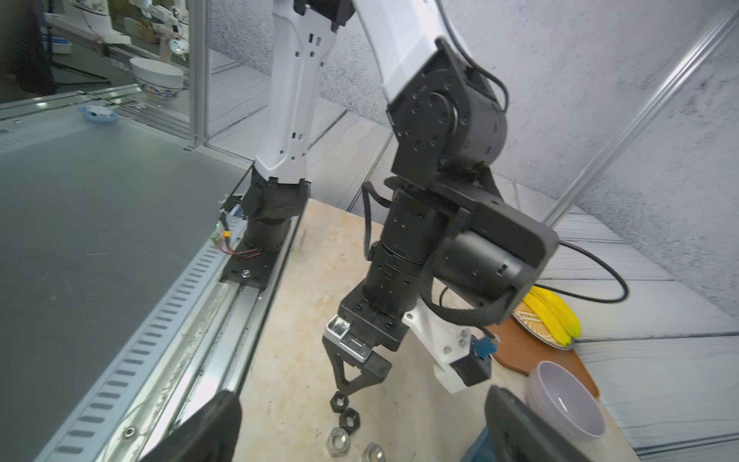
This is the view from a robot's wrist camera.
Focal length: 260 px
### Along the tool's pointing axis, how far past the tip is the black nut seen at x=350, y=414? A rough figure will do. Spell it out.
fourteen centimetres

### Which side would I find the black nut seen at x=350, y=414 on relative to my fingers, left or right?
left

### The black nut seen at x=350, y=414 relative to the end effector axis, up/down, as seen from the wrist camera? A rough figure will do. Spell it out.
down twenty-three centimetres

